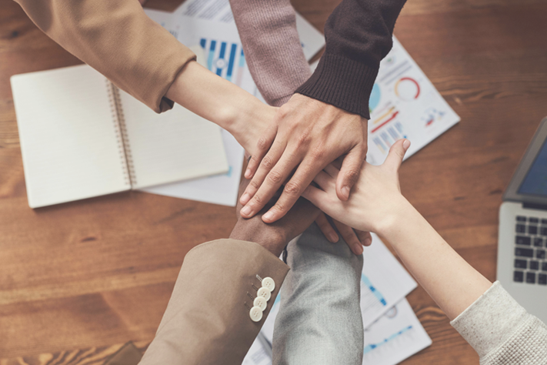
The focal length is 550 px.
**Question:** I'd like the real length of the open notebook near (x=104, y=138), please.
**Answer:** Approximately 32.8 centimetres

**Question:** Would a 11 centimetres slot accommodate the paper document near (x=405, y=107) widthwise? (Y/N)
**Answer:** N

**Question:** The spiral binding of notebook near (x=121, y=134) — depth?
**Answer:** Approximately 86.2 centimetres

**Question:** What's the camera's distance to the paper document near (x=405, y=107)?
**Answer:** Approximately 89.6 centimetres

